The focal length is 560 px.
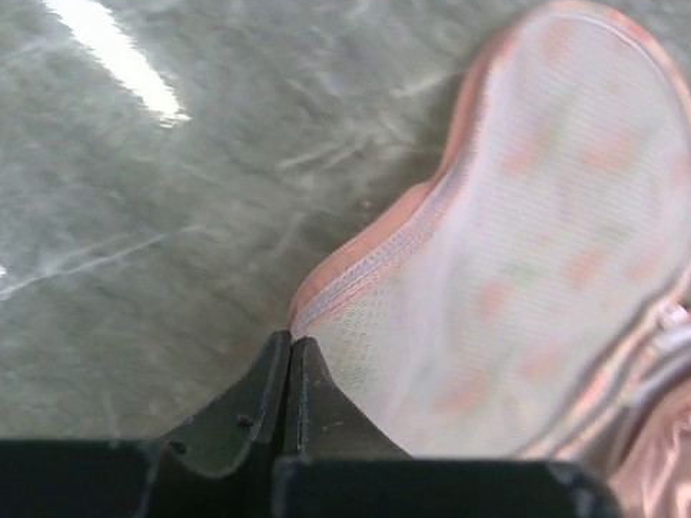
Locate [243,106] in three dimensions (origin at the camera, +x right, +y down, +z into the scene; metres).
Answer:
(-0.036, -0.054, 0.200)

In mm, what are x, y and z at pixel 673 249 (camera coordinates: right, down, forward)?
(170, -5, 297)

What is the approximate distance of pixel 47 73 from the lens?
0.565 feet

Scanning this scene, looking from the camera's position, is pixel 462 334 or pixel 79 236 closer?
pixel 79 236

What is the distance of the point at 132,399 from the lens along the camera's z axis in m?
0.202

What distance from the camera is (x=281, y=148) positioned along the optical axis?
0.683ft

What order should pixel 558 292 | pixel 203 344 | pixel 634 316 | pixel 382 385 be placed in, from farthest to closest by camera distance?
pixel 634 316 → pixel 558 292 → pixel 382 385 → pixel 203 344

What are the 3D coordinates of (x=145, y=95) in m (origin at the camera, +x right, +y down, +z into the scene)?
(-0.067, -0.055, 0.185)

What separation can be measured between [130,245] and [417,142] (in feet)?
0.391

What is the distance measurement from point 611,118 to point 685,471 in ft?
0.583

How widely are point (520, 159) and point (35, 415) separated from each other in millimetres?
217

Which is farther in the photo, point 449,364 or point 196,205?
point 449,364

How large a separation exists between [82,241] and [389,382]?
134 mm

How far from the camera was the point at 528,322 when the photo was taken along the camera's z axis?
0.268 meters

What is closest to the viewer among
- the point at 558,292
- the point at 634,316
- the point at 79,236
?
the point at 79,236

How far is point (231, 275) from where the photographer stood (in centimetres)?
20.9

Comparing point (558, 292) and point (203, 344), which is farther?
point (558, 292)

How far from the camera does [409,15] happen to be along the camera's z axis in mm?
220

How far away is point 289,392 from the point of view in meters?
0.104

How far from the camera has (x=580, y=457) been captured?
0.281 meters

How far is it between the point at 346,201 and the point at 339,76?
47 mm

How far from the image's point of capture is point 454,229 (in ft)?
0.781

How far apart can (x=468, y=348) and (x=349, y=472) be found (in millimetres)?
233
